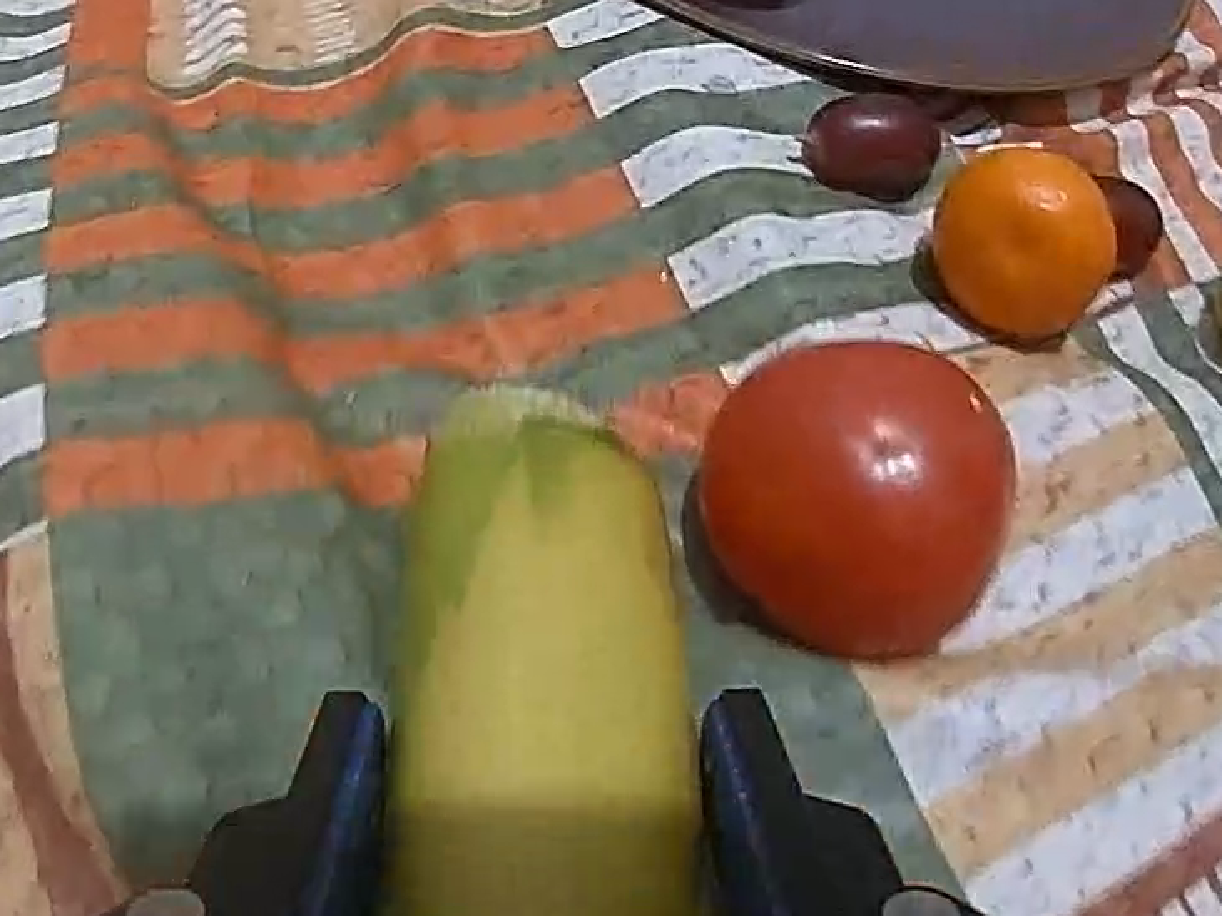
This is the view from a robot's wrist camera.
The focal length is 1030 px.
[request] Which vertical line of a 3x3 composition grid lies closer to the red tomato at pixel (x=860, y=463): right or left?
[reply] right
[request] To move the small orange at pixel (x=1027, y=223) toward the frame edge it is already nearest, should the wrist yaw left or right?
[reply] left
